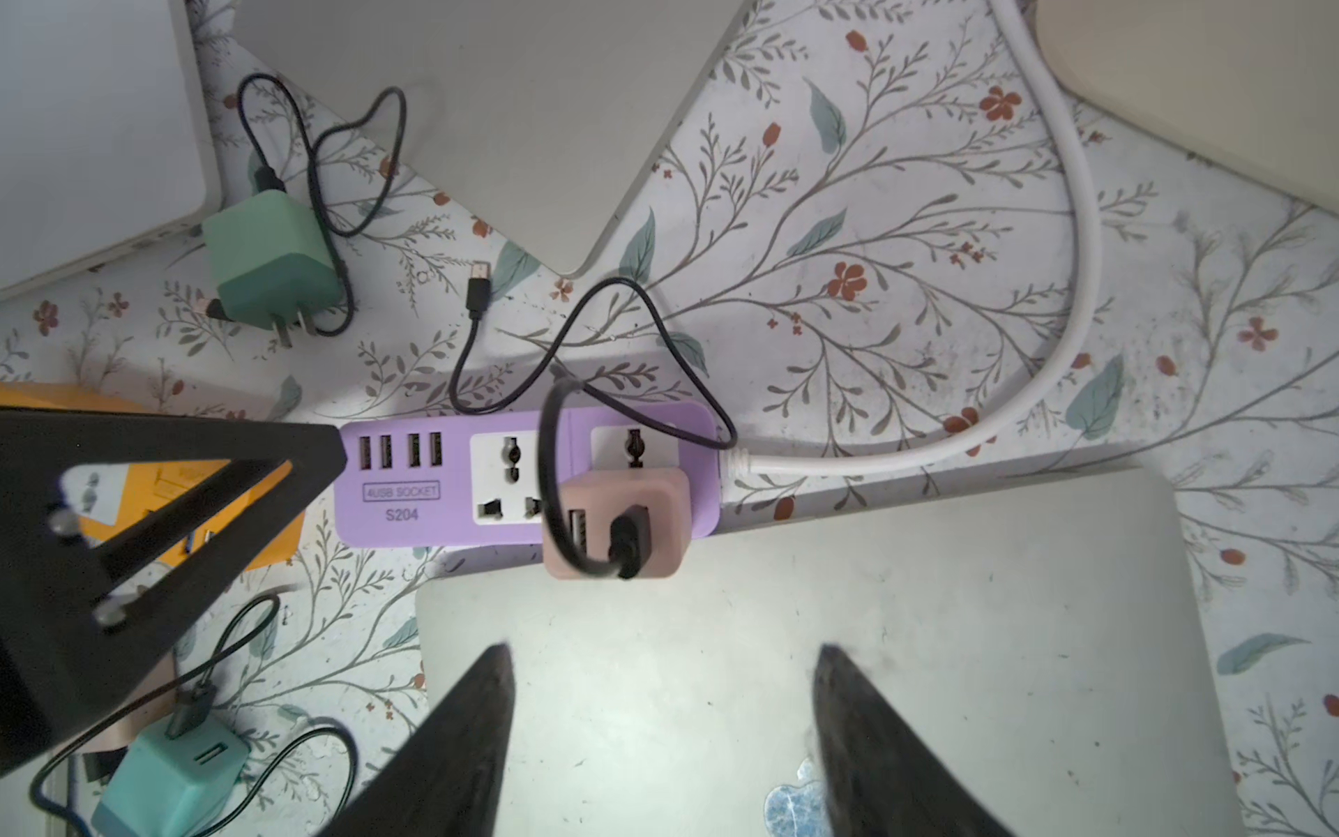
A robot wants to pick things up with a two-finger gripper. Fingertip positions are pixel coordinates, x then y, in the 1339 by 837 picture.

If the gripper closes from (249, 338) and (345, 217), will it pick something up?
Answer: Yes

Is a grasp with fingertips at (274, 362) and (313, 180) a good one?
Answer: Yes

